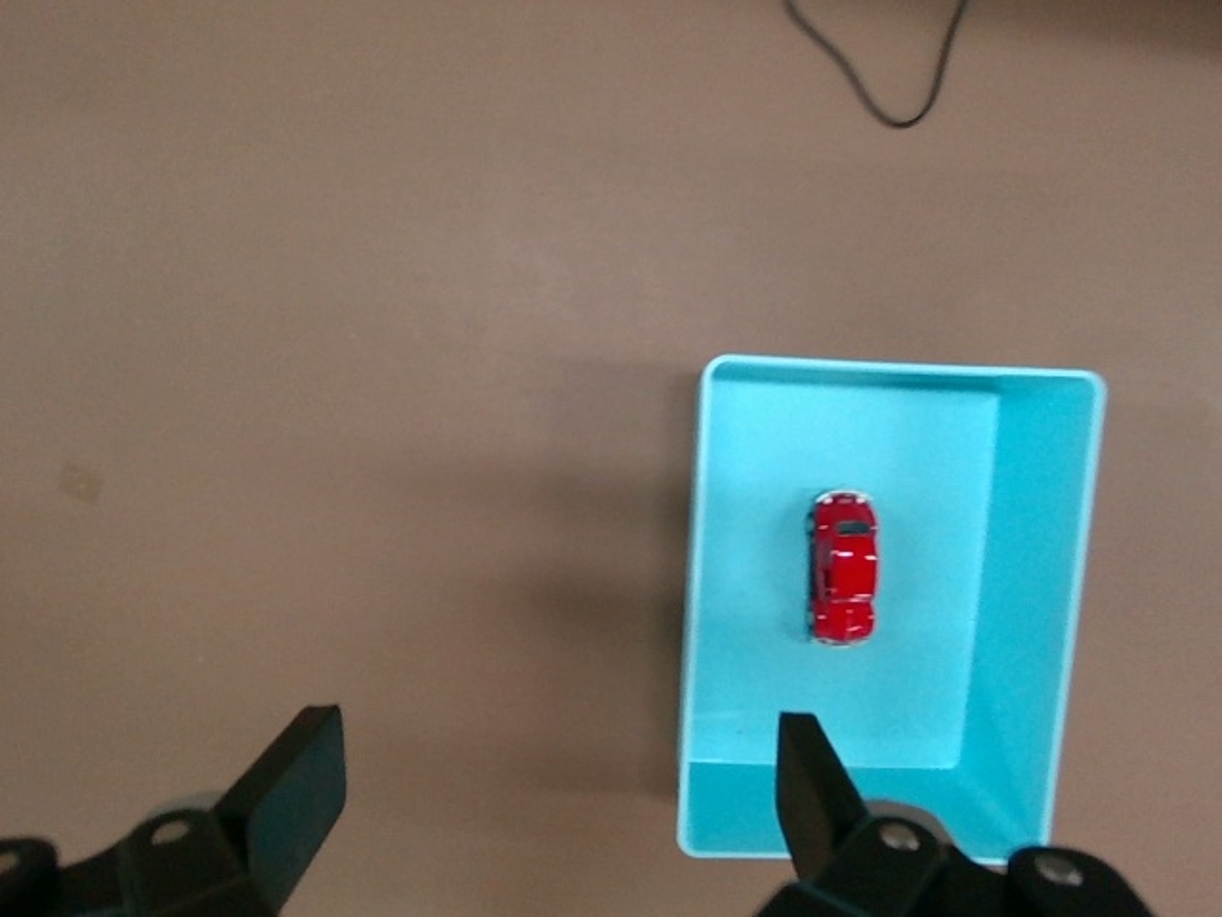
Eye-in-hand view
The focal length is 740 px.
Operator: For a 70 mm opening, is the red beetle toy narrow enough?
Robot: Yep.
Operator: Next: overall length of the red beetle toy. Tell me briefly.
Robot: It's about 109 mm long.
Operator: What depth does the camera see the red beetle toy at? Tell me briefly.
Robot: That's 516 mm.
